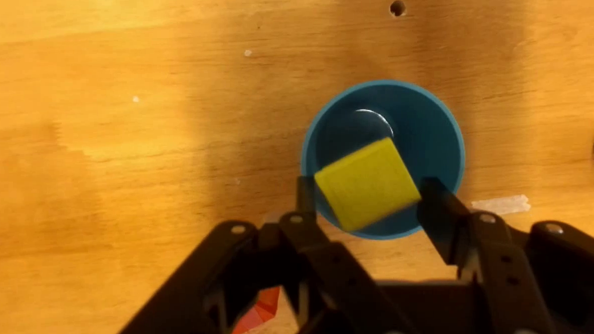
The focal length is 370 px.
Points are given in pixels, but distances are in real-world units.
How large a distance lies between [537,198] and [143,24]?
30.4 cm

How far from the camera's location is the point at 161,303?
8.6cm

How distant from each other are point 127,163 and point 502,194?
27.2 centimetres

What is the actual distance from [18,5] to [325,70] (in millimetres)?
219

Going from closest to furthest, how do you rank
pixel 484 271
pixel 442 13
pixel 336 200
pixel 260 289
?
1. pixel 484 271
2. pixel 260 289
3. pixel 336 200
4. pixel 442 13

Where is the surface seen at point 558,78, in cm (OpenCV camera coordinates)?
(17.9, -6.0, 24.8)

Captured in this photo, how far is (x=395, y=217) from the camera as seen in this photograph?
0.188 metres

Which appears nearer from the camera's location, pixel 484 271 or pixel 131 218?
pixel 484 271

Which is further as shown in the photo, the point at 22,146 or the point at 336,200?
the point at 22,146

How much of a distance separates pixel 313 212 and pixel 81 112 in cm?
21.9

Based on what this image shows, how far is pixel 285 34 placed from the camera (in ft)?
0.839

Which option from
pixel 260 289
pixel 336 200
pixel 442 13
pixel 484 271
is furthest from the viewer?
pixel 442 13

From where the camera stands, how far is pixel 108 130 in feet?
0.885

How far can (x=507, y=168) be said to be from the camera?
10.11 inches

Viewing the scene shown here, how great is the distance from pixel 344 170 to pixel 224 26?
16.1 cm

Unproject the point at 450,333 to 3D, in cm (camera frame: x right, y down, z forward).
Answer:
(3.3, 3.6, 7.8)

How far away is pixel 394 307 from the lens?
2.96 inches

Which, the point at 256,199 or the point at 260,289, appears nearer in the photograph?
the point at 260,289

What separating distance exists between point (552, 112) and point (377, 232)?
17.0 centimetres

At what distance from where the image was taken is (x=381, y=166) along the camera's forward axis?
0.149 meters

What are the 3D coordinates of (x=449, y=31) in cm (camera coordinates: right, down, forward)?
(10.3, -9.2, 24.8)

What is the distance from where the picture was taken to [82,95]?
269mm

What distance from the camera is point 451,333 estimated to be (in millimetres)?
78
